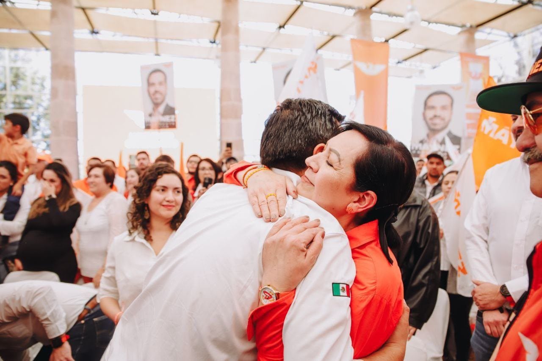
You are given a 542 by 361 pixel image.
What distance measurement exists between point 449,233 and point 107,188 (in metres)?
3.41

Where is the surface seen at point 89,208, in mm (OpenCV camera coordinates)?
(-1884, 289, 3900)

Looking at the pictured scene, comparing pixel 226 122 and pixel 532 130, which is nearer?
pixel 532 130

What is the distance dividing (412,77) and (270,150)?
1820cm

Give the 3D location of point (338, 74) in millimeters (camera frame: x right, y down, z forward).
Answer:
(2988, -4732, 16766)

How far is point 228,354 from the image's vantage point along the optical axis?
1.01 metres

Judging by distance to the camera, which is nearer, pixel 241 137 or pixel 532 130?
pixel 532 130

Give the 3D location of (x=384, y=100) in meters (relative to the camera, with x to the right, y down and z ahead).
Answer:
(1.98, -1.40, 6.57)

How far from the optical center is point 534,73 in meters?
1.26

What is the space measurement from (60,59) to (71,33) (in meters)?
0.70

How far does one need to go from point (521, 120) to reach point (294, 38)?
39.2 ft

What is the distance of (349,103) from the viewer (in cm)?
1569

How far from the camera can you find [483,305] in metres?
2.09

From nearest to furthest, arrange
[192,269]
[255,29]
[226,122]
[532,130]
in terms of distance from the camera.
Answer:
[192,269]
[532,130]
[226,122]
[255,29]

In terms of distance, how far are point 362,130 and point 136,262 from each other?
177cm

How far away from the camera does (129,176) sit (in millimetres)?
5434

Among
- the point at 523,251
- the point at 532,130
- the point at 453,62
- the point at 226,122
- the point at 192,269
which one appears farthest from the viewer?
the point at 453,62

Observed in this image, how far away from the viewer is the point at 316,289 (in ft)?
3.00

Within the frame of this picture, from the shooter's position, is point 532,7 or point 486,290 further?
point 532,7

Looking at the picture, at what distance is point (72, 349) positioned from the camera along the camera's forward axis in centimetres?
237

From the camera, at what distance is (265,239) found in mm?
995

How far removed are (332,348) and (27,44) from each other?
1595 centimetres

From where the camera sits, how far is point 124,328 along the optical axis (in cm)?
114
